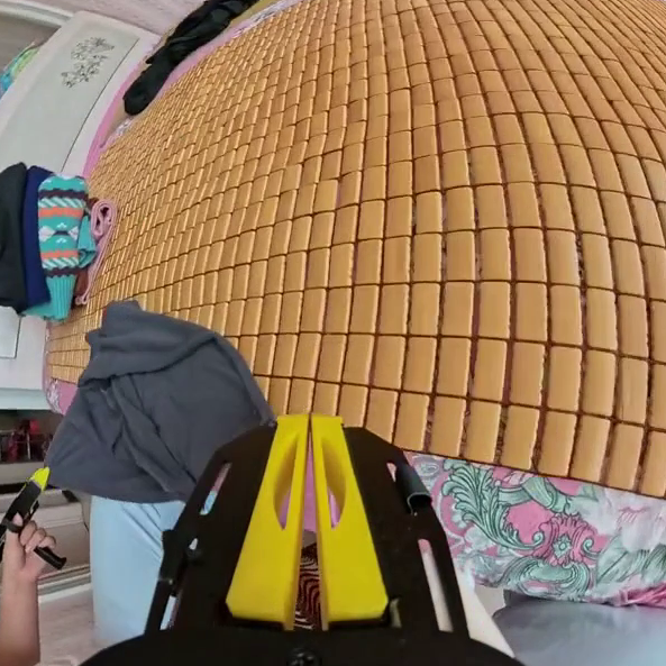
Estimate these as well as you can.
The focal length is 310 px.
**Question:** Can you tell how far the bamboo mat at (496,203) is from the camera? Report lengths in inches. Answer in a sentence.
**Answer:** From the lens, the bamboo mat at (496,203) is about 7.8 inches away.

**Question:** i need the depth for pixel (449,173)
Report lengths in inches. Answer in a sentence.
**Answer:** From the lens, pixel (449,173) is about 8.7 inches away.

**Question:** is pixel (300,267) nearer to camera compared to pixel (71,547)
**Answer:** Yes

**Question:** depth from camera for pixel (216,295)
Report lengths in inches. Answer in a sentence.
**Answer:** In camera coordinates, pixel (216,295) has a depth of 12.7 inches.

